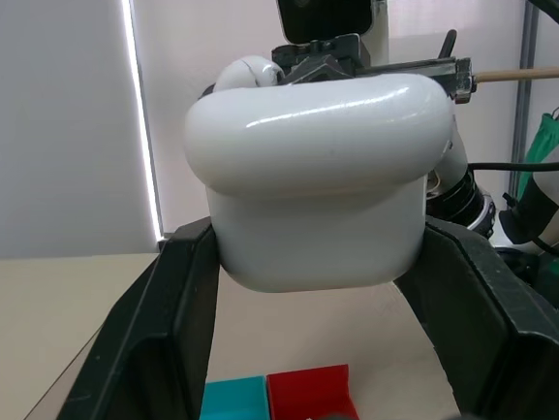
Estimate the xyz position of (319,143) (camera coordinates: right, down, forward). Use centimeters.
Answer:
(0.7, -1.2, 6.9)

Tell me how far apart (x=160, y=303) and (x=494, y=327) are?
0.182ft

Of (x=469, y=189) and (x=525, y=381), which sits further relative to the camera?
(x=469, y=189)

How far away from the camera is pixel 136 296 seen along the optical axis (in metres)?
0.07

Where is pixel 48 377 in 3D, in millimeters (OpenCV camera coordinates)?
(-244, 178, 397)

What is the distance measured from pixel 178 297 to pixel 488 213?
1.048 feet

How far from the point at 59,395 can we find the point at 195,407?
15.30 inches

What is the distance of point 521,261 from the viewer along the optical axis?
1.128 ft

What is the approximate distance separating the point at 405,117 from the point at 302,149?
19mm

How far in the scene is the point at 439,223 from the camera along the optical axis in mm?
93

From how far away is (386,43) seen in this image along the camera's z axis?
0.19 meters

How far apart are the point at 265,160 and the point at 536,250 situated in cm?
36.3

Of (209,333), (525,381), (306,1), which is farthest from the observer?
(306,1)

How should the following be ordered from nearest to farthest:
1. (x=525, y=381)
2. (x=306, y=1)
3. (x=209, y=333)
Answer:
(x=525, y=381), (x=209, y=333), (x=306, y=1)

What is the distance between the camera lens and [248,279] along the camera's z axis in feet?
0.30

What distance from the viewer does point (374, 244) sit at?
86mm

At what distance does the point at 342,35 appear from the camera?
0.16 metres

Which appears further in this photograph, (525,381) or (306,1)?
(306,1)

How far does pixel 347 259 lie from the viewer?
88 millimetres

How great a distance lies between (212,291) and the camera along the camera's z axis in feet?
0.29

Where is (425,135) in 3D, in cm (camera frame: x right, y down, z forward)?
(2.6, -1.3, 6.9)

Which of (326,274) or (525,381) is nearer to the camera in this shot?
(525,381)

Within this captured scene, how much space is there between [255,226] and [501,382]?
0.05m
